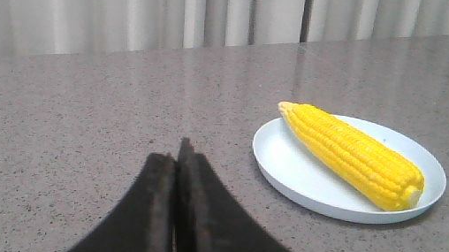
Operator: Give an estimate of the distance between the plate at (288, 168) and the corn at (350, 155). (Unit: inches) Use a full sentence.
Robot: From the plate at (288, 168) to the corn at (350, 155) it is 2.5 inches.
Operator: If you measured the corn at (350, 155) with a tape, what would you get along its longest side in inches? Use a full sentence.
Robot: Based on the photo, the length of the corn at (350, 155) is estimated at 7.0 inches.
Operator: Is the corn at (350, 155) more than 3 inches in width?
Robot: No.
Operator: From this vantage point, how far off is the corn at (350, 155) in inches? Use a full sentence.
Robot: The corn at (350, 155) has a depth from the camera of 16.3 inches.
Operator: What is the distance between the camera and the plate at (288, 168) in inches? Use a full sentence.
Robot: The distance between the lens and the plate at (288, 168) is 17.7 inches.
